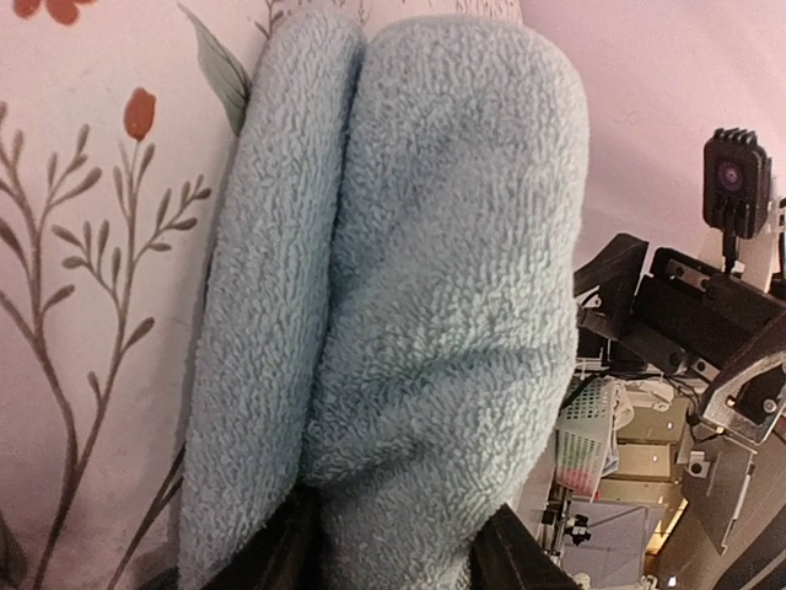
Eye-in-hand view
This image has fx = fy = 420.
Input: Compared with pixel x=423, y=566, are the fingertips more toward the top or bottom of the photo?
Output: Top.
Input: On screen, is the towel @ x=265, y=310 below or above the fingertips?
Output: Above.
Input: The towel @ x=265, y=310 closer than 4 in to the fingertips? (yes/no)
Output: Yes.
